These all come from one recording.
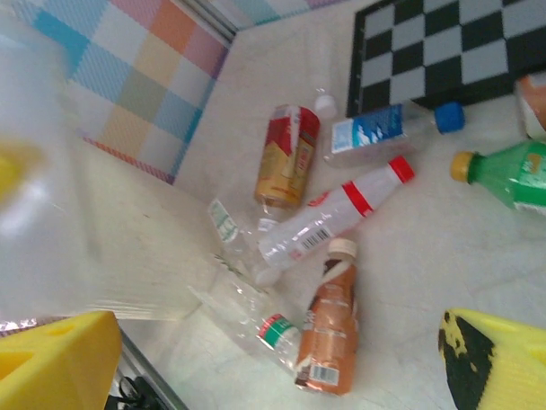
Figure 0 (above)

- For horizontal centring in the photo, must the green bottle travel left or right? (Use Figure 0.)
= left
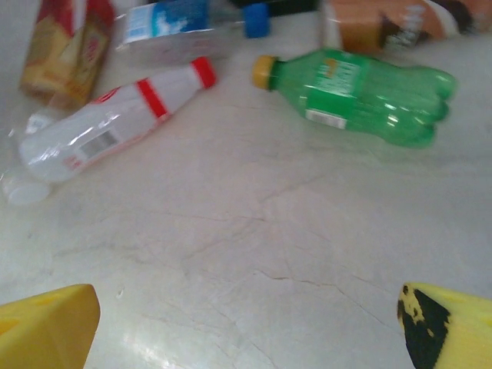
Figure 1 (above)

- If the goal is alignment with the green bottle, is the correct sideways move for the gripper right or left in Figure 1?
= right
